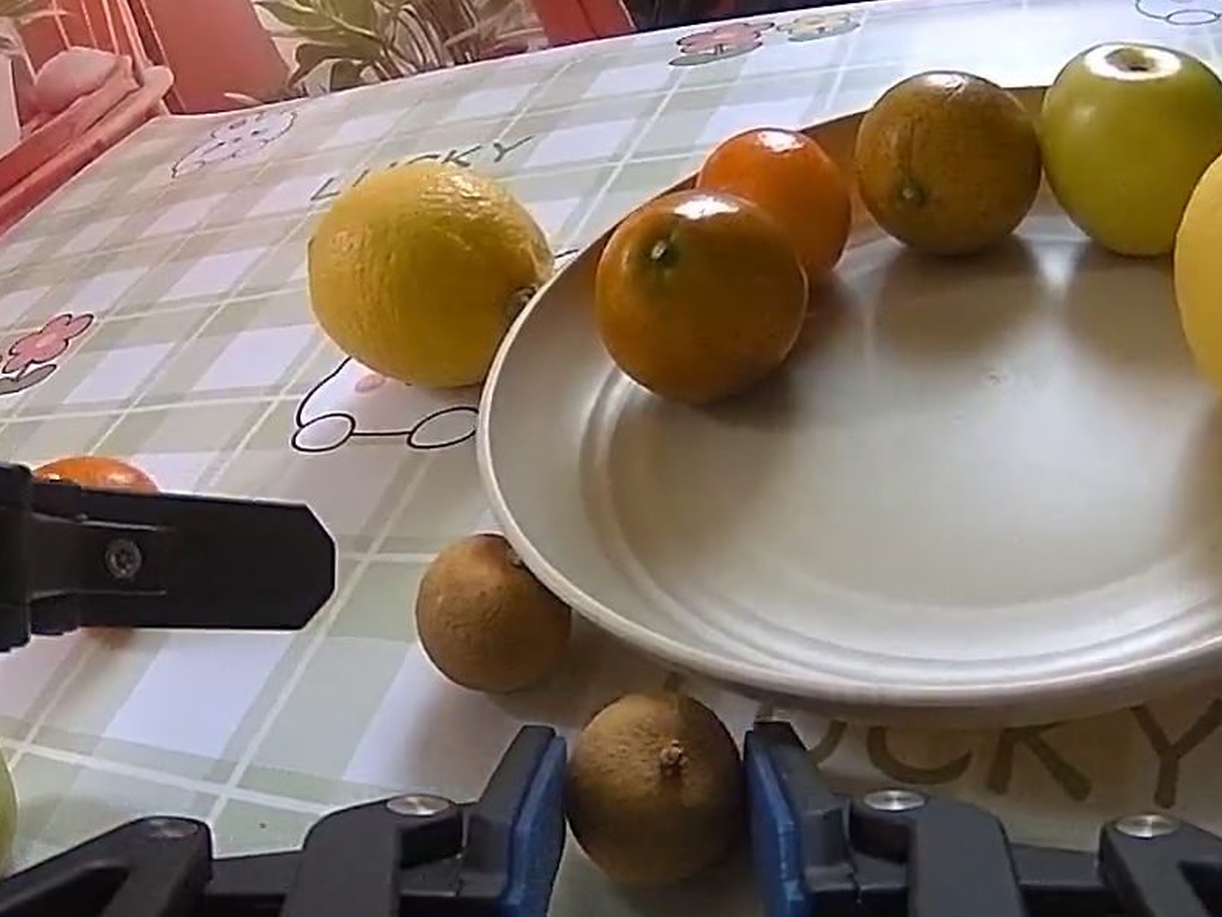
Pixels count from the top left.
In three-dimensional space, how far apart are the beige plate located at (995, 503) and the brown fruit located at (657, 805)? Tell me briefly.
Answer: ~10.1 centimeters
How far back from the lens is the small orange located at (701, 293)? Tell me briefly.
Answer: Looks like 21.8 centimeters.
What's the camera depth reading for the beige plate located at (995, 503)? Tell me briefly.
Answer: Depth: 19.9 centimeters.
please estimate depth for the green apple located at (1134, 125)
Tell me briefly.
Answer: Its depth is about 22.0 centimeters.
Does the small orange located at (701, 293) measure less than 1.8 centimeters from side to side? Write 1 for yes and 0 for no.
Answer: 0
How far is it from the small orange located at (701, 293) over to the green apple located at (1134, 125)? Tell me briefly.
Answer: Just about 9.9 centimeters.
